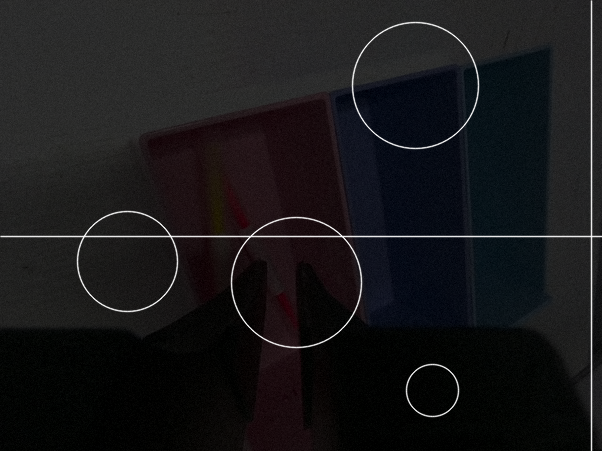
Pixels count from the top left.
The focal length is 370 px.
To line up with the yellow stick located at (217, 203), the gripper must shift left.
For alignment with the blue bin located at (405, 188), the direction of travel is right.
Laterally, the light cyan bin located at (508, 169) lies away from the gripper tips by 150 mm to the right.
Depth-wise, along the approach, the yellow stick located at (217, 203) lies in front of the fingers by 59 mm.
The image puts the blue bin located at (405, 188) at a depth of 234 mm.
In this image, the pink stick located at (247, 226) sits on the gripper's left.
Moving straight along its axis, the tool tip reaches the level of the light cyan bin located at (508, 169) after 107 mm.
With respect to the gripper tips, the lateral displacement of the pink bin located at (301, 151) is 9 mm to the right.
